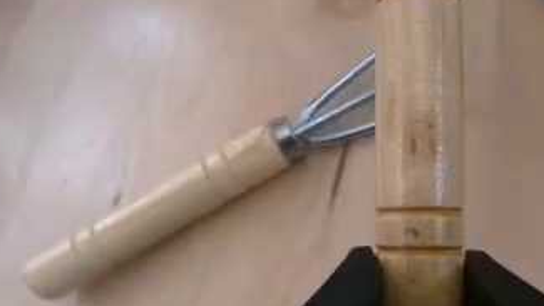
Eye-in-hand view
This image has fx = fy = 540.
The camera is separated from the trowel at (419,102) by 10cm.
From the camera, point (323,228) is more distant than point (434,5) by 7cm.
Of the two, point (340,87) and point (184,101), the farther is point (184,101).
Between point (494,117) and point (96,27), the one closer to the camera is point (494,117).
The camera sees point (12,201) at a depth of 24cm.
